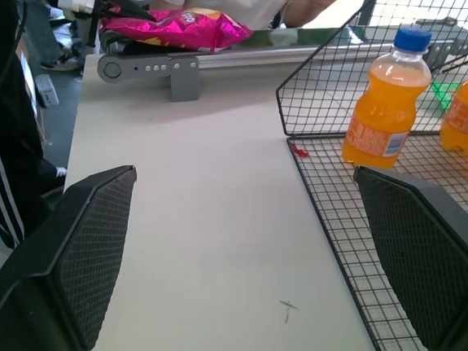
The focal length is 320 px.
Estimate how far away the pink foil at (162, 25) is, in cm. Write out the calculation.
Physical span ≈ 21.4 cm
Edge pixels: (103, 19), (250, 35)
Apparent span = √((250 - 103)² + (35 - 19)²) = 148 px
Distance from the camera = focal length · physical span / apparent span = 320 · 21.4 / 148 = 46.3 cm
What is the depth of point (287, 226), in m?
0.31
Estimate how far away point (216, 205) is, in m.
0.33
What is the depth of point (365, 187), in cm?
9.5
